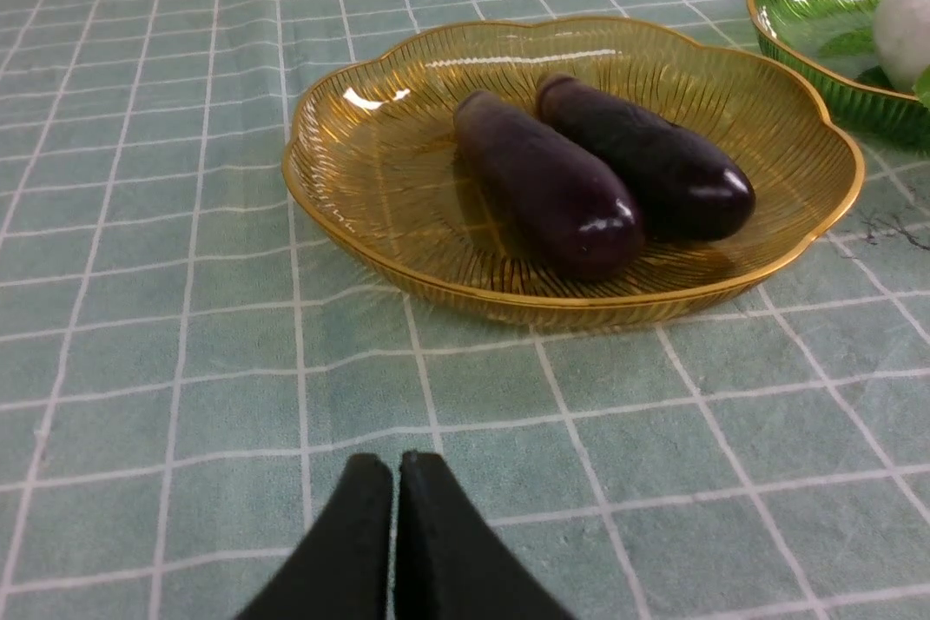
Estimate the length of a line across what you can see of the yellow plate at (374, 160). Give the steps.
Actual span ≈ 23.6 cm
Edge pixels: (283, 173), (863, 173)
Apparent span = 863 - 283 = 580 px
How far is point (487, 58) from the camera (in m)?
0.43
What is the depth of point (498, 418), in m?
0.28
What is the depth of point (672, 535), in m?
0.24
